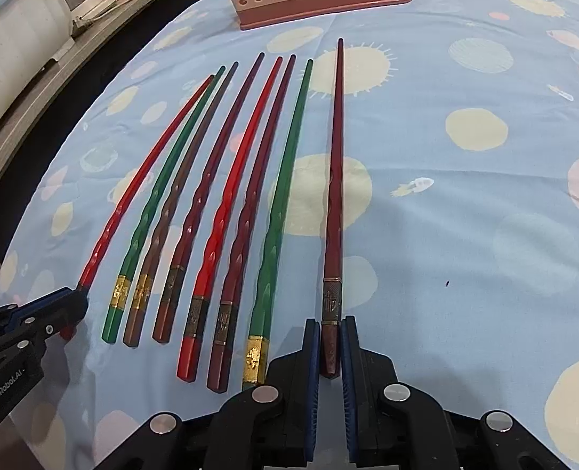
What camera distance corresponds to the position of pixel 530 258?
11.2cm

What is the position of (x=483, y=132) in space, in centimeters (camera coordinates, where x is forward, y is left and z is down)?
(14.9, -10.2, -5.7)

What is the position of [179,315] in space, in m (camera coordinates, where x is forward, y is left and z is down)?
(0.156, 0.056, 0.039)

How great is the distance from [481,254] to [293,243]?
0.09 metres

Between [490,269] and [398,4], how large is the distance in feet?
0.89

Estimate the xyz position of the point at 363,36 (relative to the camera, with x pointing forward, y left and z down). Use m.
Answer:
(0.230, -0.055, -0.163)

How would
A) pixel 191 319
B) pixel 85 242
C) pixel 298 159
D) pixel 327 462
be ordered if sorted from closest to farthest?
1. pixel 327 462
2. pixel 191 319
3. pixel 298 159
4. pixel 85 242

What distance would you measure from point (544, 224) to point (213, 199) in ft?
0.57

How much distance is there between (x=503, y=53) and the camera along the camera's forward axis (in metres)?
0.17

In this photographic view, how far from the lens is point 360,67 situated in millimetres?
207

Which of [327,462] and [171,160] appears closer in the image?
[327,462]

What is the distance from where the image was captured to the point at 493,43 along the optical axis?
18.3 cm

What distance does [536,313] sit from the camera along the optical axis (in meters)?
0.10

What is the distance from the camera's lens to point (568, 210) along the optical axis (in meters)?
0.11

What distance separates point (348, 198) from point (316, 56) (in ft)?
0.47

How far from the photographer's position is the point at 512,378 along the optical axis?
0.09m

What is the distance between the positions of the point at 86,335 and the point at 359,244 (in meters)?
0.17

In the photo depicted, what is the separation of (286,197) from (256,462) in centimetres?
13.1

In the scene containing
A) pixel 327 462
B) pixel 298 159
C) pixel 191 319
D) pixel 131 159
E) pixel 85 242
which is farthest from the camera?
pixel 131 159

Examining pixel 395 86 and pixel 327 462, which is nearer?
pixel 327 462

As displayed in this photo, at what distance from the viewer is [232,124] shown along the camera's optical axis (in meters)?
0.22

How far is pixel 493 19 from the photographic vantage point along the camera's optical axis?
0.660ft

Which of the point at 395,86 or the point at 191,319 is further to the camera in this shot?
the point at 395,86
